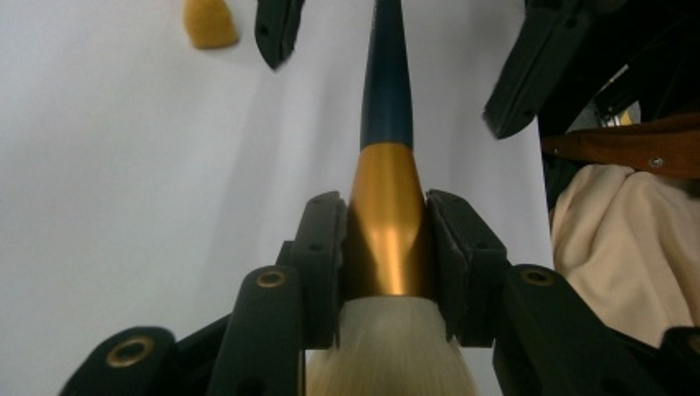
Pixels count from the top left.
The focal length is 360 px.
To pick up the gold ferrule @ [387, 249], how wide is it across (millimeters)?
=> The gold ferrule @ [387, 249]: about 19 millimeters.
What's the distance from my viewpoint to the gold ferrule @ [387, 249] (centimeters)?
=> 8 centimeters, roughly.
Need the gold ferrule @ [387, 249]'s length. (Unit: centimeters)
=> Around 4 centimeters long.
